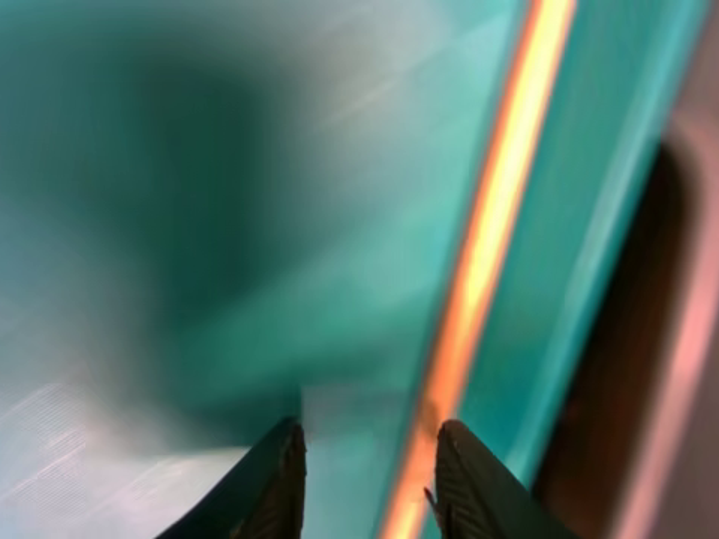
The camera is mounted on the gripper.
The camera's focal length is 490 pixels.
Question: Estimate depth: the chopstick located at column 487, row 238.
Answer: 9.8 cm

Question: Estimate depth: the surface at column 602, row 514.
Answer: 12.5 cm

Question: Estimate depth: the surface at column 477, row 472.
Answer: 7.1 cm

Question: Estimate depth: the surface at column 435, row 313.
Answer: 10.2 cm

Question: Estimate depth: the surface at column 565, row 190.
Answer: 9.8 cm

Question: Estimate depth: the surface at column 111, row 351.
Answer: 8.7 cm

